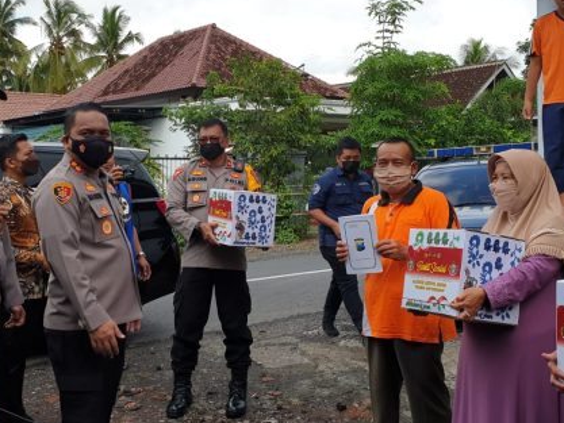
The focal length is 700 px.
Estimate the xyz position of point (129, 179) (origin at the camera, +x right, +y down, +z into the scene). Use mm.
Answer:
(-1486, -315, 6676)

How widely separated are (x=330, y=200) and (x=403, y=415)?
2.28 m

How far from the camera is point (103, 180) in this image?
3.50 m

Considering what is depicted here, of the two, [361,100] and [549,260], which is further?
[361,100]

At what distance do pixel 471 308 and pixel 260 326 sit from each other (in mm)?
4680

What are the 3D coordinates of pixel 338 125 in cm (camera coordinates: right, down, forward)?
(173, -267, 2162)

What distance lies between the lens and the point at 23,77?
3445 cm

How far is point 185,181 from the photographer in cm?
499

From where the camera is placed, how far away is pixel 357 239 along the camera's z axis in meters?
3.83

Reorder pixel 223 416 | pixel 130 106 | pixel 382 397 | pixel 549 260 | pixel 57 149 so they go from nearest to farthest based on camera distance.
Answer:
pixel 549 260
pixel 382 397
pixel 223 416
pixel 57 149
pixel 130 106

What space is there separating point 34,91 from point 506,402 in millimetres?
34767

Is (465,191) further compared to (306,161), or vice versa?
(306,161)

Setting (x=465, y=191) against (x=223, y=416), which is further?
(x=465, y=191)

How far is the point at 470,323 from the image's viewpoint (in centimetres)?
318

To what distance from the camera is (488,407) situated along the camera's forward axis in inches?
121

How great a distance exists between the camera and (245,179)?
16.6 ft

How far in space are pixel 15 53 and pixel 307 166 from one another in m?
24.8

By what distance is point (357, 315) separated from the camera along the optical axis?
6485 millimetres

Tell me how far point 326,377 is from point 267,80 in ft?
35.1

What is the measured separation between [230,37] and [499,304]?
23.5 metres

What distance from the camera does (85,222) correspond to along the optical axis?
3.31m

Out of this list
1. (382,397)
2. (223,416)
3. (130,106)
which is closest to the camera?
(382,397)

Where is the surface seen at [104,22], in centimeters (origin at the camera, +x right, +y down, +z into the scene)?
(-906, -970, 3488)
